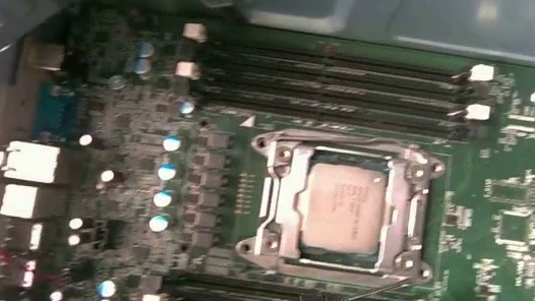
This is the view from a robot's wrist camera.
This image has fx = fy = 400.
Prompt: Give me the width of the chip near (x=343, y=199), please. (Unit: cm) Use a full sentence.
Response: The chip near (x=343, y=199) measures 4.4 centimeters across.

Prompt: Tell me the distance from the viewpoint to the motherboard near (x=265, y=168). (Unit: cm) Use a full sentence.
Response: The camera is separated from the motherboard near (x=265, y=168) by 21.8 centimeters.

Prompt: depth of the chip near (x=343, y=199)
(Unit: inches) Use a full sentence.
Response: Seen from the camera, the chip near (x=343, y=199) lies at a depth of 8.2 inches.

